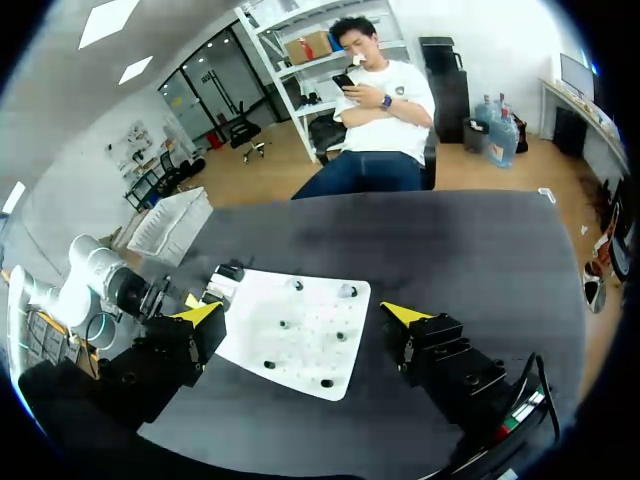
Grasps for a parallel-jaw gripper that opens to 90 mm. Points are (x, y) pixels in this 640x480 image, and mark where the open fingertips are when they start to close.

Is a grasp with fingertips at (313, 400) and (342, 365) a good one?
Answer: Yes

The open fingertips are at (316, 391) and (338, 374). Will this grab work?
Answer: Yes

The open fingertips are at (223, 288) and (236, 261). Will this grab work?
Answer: Yes

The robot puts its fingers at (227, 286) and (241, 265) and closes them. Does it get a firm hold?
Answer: Yes

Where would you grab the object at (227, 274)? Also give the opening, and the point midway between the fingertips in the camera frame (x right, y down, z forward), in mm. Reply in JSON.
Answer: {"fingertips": [[228, 285], [239, 266]], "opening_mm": 42, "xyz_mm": [-134, 77, 360]}

